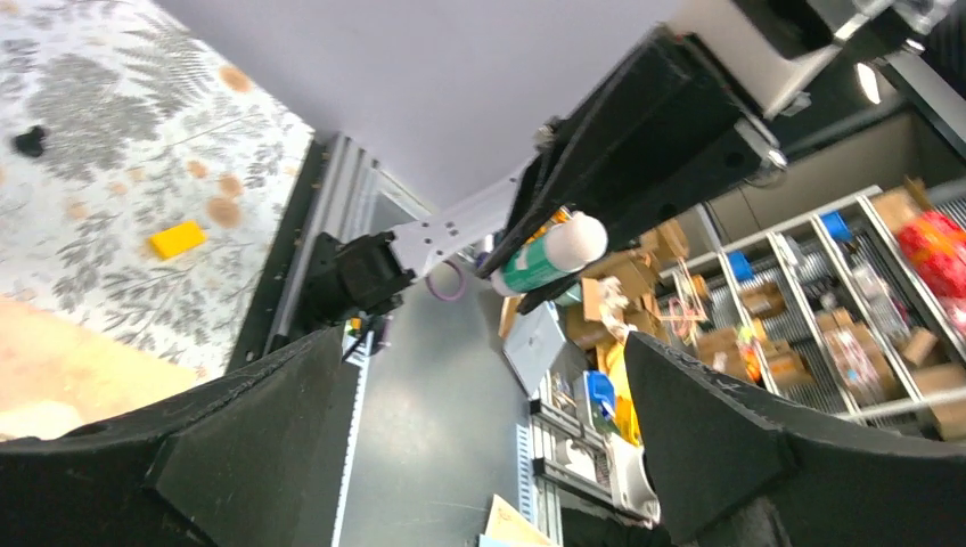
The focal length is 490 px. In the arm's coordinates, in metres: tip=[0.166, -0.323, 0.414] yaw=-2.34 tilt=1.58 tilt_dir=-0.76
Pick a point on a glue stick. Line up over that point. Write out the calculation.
Glue stick: pixel (569, 247)
Spot straight below the gripper: (48, 542)
Offset right in the picture ≈ 0.023 m
Offset up in the picture ≈ 0.042 m
Picture right, in the arm's axes = (cos(yaw), sin(yaw)) = (cos(-2.34), sin(-2.34)) = (-0.696, -0.718)
Picture up, in the arm's axes = (-sin(yaw), cos(yaw)) = (0.718, -0.696)
Move = offset right × picture right + offset up × picture up = 0.023 × (-0.696, -0.718) + 0.042 × (0.718, -0.696) = (0.014, -0.046) m
Target = tip + move = (0.166, -0.323) + (0.014, -0.046) = (0.180, -0.369) m
Distance to move = √(0.014² + (-0.046)²) = 0.048 m
Already lined up (within 0.02 m)? 0.048 ≥ 0.02, so no
